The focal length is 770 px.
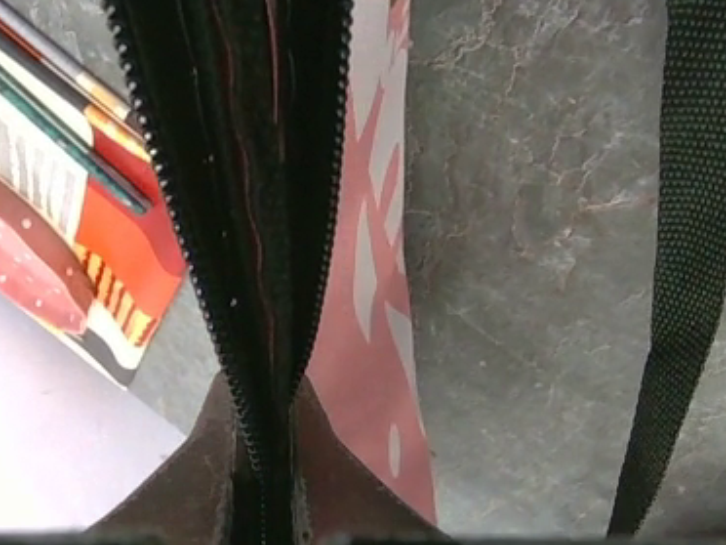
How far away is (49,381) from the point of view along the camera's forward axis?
32.70 inches

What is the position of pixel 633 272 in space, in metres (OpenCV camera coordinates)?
(0.087, 0.000, 0.257)

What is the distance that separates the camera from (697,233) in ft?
0.748

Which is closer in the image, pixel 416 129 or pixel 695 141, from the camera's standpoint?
pixel 695 141

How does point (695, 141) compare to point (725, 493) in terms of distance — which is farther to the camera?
point (725, 493)

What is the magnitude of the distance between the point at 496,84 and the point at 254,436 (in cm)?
16.0

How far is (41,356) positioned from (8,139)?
0.453 m

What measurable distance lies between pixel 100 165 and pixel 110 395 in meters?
0.520

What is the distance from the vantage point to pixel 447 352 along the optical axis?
0.362 metres

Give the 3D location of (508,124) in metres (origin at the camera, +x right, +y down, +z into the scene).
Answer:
(0.043, -0.045, 0.237)

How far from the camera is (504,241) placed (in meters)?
0.280

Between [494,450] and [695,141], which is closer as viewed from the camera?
[695,141]

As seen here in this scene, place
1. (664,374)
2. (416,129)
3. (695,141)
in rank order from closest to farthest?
(695,141) < (416,129) < (664,374)

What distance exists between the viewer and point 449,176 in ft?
0.881

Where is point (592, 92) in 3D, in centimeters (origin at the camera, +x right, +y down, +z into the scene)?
(6.1, -4.8, 21.4)

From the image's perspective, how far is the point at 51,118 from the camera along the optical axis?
387mm

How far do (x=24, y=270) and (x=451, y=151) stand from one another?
1.576 ft

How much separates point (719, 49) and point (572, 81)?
39 mm

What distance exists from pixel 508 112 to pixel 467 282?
93 mm

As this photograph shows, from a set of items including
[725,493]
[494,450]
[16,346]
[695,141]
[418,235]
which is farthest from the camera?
[16,346]

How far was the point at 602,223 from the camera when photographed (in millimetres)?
249

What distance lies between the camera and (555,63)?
21.2 cm

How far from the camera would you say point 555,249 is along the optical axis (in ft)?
0.882
